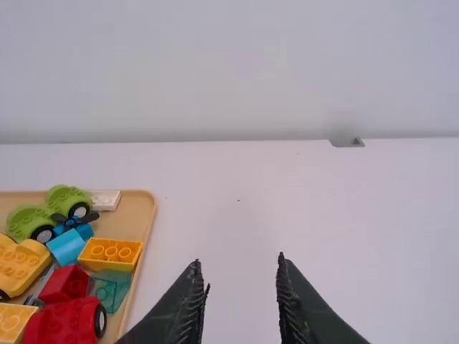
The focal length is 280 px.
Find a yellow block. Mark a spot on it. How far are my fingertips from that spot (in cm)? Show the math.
Where the fingertips would meet: pixel (237, 276), depth ~ 9.5 cm
Yellow block: pixel (101, 254), depth ~ 30.9 cm
Ahead = object depth - fingertip depth = 30.9 - 9.5 = 21.4 cm
Right of the fingertips ~ -15.0 cm
Down from the fingertips ~ 5.4 cm
Total distance = sqrt(ahead**2 + right**2 + down**2) = sqrt(21.4**2 + (-15.0)**2 + 5.4**2) = 26.7 cm
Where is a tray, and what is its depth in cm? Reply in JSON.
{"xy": [130, 222], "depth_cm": 37.9}
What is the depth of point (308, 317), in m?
0.07
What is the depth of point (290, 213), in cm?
40.0
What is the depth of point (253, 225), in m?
0.38
